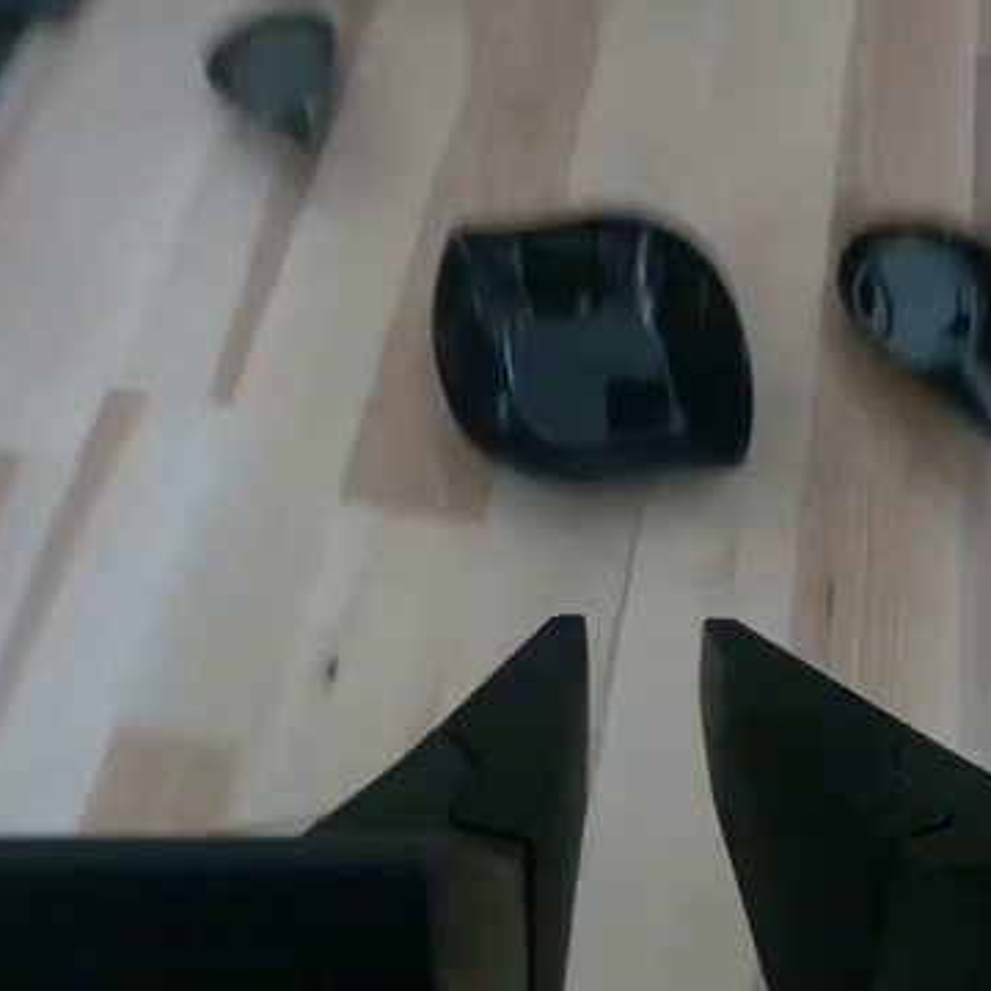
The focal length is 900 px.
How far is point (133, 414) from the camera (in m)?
0.29
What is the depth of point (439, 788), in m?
0.07
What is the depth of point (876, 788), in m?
0.07
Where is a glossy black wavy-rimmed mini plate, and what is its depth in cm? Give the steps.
Location: (593, 348)
Endpoints: (439, 363), (743, 331)
Size in the image = √((743 - 439)² + (363 - 331)²) = 306 px
Real size ≈ 8.5 cm
Depth = focal length × real size / size in the image = 900 × 8.5 / 306 = 25.0 cm
